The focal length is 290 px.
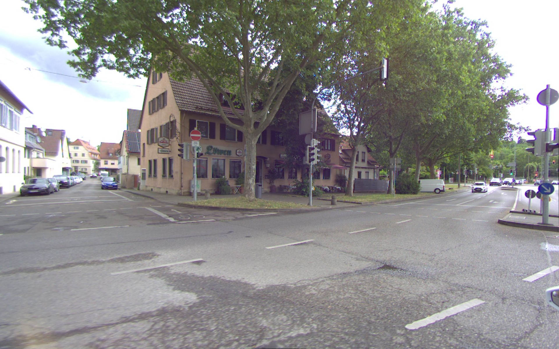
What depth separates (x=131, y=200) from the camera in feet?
55.8

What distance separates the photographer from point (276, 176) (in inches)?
1127

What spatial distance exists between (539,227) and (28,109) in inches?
1660

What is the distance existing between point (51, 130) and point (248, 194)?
60579 millimetres

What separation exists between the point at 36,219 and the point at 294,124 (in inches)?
670

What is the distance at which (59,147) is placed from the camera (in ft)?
195

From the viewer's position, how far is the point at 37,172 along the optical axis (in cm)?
4637

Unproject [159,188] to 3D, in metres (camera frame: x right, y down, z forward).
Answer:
(-10.94, 1.02, 25.73)

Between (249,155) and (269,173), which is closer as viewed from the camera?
(249,155)

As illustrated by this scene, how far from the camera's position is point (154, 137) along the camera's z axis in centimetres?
2747

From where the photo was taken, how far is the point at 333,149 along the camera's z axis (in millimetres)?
34119

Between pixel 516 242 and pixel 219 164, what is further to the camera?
pixel 219 164

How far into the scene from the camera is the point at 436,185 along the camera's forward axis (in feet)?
130

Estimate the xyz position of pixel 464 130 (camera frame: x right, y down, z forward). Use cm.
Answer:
(1738, -419, 2723)

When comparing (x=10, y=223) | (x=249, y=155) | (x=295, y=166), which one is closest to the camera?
(x=10, y=223)

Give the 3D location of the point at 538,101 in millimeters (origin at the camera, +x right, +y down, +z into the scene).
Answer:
(8986, -2512, 10025)

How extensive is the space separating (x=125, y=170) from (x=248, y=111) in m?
27.5

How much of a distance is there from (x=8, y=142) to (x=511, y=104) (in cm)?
5040

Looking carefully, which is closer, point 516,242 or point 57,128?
point 516,242

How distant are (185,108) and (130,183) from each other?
1923cm

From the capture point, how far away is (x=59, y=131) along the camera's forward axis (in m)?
57.6

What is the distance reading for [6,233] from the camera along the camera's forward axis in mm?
7487

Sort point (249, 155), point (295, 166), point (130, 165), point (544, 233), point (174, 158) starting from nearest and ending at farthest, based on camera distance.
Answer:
1. point (544, 233)
2. point (249, 155)
3. point (174, 158)
4. point (295, 166)
5. point (130, 165)
